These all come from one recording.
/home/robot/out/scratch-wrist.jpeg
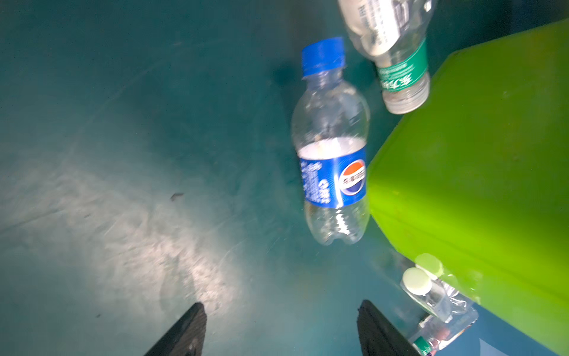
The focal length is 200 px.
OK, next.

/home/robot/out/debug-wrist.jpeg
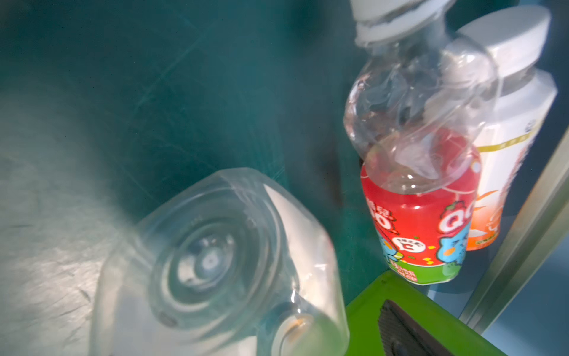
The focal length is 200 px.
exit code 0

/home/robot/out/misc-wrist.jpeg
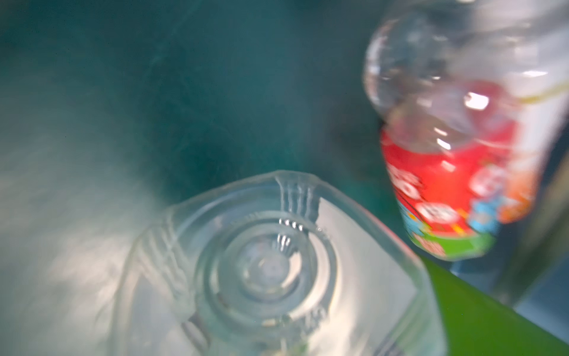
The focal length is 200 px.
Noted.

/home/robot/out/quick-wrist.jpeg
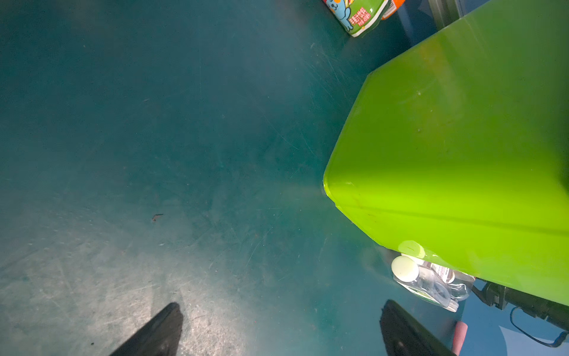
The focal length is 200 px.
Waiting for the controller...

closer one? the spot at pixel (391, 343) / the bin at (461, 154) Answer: the spot at pixel (391, 343)
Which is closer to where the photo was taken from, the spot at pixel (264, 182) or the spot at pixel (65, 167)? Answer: the spot at pixel (65, 167)
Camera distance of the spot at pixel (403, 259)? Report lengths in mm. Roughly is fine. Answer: 354 mm
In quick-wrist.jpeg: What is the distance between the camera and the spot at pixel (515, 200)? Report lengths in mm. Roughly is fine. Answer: 133 mm
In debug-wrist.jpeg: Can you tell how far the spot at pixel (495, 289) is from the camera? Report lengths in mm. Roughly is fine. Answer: 236 mm
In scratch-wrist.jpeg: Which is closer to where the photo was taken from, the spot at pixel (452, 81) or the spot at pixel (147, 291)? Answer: the spot at pixel (147, 291)
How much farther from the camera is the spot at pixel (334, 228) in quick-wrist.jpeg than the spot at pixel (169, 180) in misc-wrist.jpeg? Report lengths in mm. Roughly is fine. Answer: 218 mm
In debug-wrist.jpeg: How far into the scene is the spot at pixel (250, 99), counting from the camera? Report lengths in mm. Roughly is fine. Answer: 92 mm
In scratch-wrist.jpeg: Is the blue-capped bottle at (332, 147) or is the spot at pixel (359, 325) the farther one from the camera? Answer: the blue-capped bottle at (332, 147)
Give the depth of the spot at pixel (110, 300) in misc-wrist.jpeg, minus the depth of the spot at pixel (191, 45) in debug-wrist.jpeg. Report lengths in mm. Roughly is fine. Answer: 25 mm
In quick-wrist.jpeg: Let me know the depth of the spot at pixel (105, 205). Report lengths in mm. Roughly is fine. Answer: 165 mm
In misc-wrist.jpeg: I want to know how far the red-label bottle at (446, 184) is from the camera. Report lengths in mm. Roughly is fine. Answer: 109 mm
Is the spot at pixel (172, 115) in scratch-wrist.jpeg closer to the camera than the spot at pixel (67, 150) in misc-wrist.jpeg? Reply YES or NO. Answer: NO
